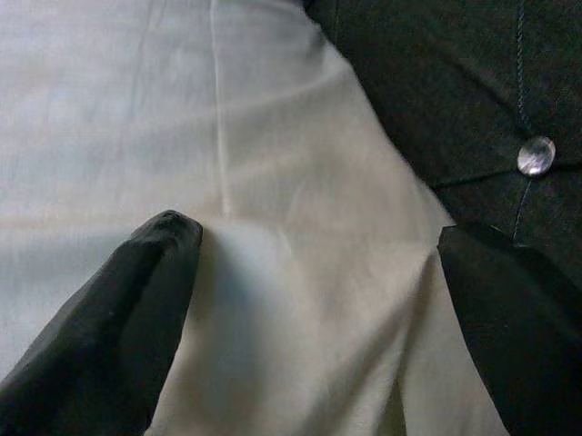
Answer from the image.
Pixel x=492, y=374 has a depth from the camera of 7.8 cm.
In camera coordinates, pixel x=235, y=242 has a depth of 10.3 cm.
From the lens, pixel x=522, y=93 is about 17.9 cm away.
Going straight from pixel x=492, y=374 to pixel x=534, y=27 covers 16.5 cm.
